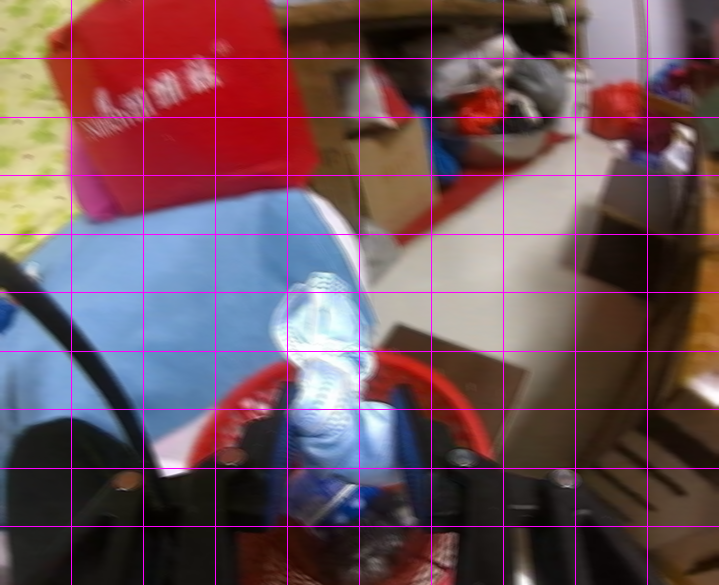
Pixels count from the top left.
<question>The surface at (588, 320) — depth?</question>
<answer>That's 66.2 cm.</answer>
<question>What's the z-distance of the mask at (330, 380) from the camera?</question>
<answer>The camera is 10.6 cm from the mask at (330, 380).</answer>
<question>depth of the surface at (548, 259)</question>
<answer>That's 82.3 cm.</answer>
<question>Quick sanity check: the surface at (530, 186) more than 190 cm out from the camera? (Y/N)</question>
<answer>N</answer>
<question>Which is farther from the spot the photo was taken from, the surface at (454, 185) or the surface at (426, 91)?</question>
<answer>the surface at (454, 185)</answer>
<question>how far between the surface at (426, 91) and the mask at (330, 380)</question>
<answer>Somewhere around 111.8 cm.</answer>
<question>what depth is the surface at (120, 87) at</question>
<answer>Somewhere near 28.0 cm.</answer>
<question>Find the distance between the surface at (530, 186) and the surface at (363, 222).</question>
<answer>~67.0 cm</answer>
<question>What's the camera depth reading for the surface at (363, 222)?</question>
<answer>Approximately 86.5 cm.</answer>
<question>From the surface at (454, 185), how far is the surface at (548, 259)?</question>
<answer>Around 46.1 cm.</answer>
